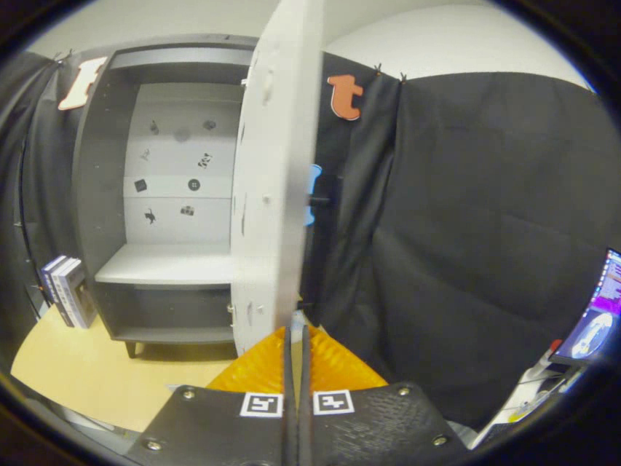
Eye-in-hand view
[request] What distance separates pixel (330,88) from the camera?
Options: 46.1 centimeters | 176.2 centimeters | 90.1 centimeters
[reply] 90.1 centimeters
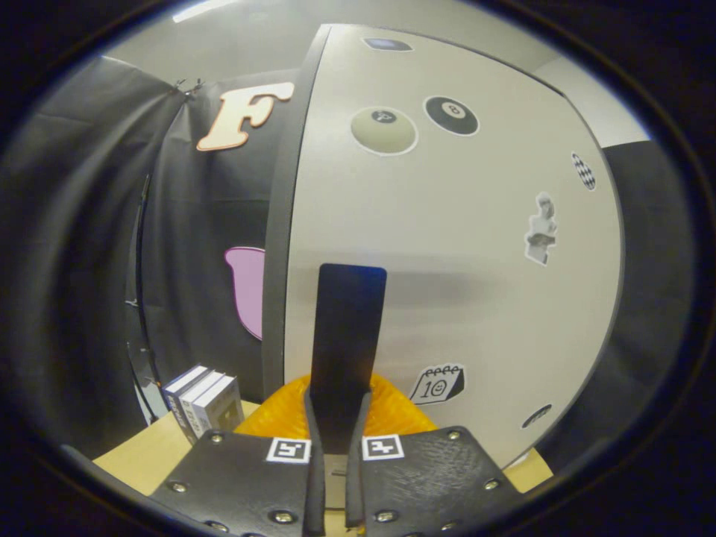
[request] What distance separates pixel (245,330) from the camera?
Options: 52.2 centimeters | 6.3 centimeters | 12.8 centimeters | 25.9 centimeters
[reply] 52.2 centimeters
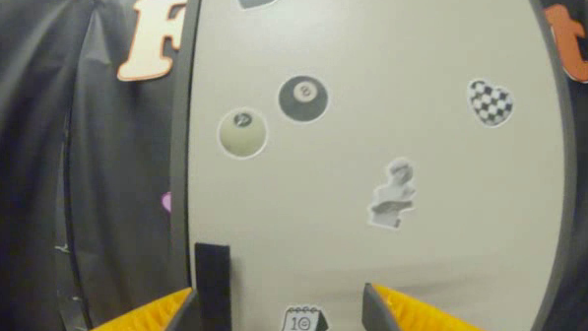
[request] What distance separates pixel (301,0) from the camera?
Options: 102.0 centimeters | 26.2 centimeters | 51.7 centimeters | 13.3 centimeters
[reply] 26.2 centimeters
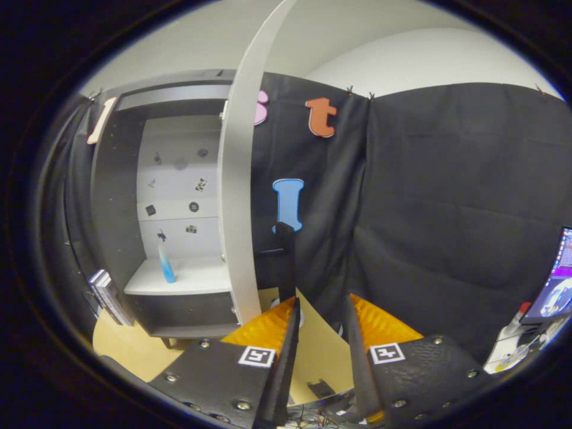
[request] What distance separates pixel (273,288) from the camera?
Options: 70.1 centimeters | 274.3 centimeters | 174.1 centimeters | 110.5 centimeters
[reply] 110.5 centimeters
